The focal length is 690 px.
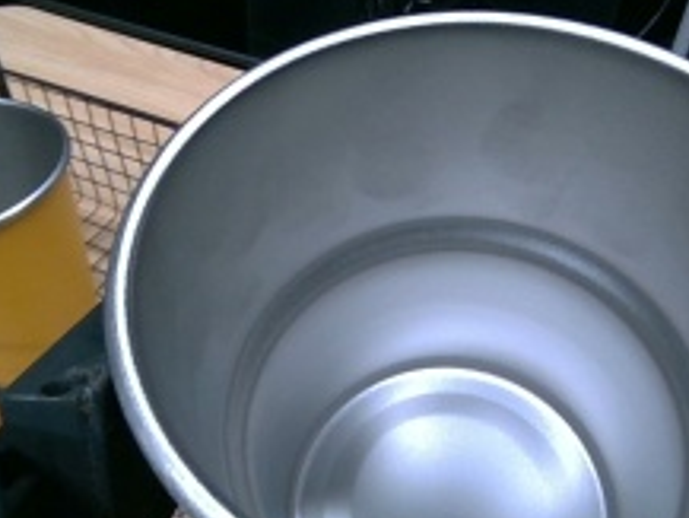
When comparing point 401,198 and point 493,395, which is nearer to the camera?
point 401,198

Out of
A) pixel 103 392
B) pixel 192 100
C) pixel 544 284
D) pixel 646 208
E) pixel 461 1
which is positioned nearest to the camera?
pixel 103 392

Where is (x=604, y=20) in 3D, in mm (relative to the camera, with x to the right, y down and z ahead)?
(563, -513, 1455)

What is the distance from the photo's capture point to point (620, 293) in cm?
10.3

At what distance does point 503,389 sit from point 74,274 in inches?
7.18

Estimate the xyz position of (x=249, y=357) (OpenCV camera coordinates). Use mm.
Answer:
(-13, 14, 99)

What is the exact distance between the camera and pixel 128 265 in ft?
0.234

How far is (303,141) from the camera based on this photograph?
3.64 inches

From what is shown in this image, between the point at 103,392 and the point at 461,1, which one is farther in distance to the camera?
the point at 461,1

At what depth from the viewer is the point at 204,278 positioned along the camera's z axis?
87mm

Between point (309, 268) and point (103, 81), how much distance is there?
446 mm

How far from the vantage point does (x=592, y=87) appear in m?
0.090

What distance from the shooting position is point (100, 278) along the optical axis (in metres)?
0.358

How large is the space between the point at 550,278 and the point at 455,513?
4.2cm

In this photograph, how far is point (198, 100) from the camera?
1.583 ft

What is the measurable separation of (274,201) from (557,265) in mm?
48

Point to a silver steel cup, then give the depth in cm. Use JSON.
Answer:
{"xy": [500, 332], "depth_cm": 12.3}

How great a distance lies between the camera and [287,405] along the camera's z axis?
0.111 m
